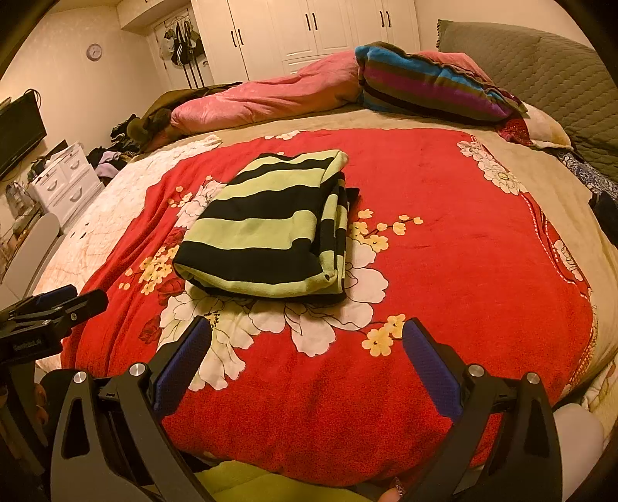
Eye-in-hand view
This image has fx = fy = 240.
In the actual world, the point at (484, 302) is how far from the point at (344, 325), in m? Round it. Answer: 0.15 metres
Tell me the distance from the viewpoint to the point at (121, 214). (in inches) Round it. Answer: 21 inches
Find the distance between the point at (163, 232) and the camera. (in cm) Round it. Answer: 40 centimetres
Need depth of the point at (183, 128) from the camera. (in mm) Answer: 928 millimetres
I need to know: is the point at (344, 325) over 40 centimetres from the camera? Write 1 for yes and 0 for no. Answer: 0
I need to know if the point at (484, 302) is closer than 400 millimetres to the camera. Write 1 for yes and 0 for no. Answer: 1
